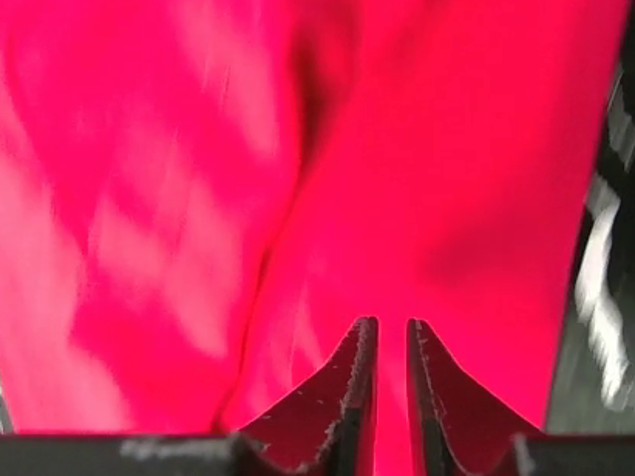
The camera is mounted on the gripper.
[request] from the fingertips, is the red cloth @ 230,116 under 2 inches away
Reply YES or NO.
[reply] NO
